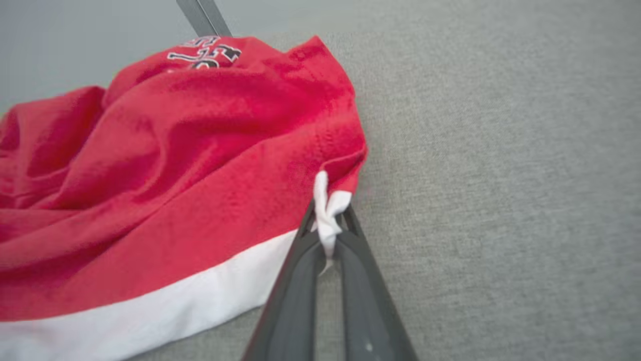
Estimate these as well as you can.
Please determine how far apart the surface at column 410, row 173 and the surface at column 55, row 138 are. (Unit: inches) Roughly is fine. ~9 in
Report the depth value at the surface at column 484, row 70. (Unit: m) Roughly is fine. It's 0.15 m away.
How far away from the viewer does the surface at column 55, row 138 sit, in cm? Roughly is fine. Depth: 15 cm.
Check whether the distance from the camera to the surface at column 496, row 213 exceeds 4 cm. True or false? true
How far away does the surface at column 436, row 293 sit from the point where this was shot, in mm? It's 96 mm away.
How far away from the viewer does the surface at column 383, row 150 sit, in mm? I'd estimate 135 mm.
